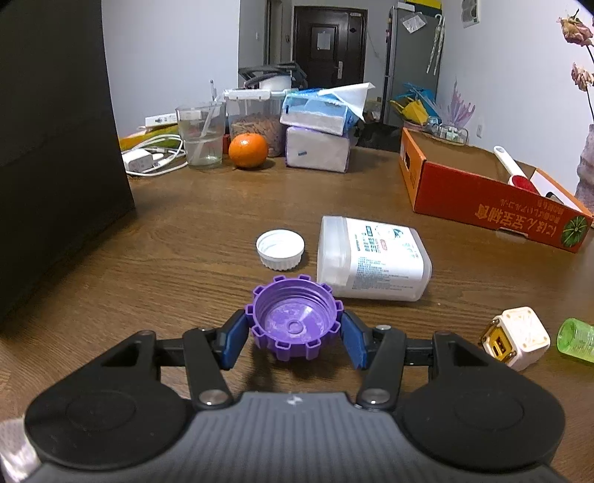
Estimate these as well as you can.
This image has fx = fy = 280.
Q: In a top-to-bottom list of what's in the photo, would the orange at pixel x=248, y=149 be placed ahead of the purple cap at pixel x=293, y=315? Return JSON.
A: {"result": "yes"}
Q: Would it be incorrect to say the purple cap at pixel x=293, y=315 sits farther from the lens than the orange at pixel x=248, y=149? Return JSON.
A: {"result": "yes"}
